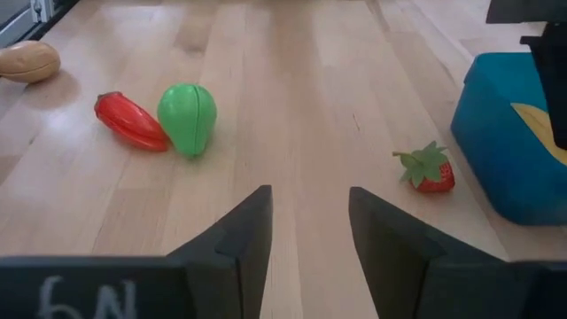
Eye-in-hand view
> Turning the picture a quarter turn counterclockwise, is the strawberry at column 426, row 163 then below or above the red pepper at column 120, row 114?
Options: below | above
above
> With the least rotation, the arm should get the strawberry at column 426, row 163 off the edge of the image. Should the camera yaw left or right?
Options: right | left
left
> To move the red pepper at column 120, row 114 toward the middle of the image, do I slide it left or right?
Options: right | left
right
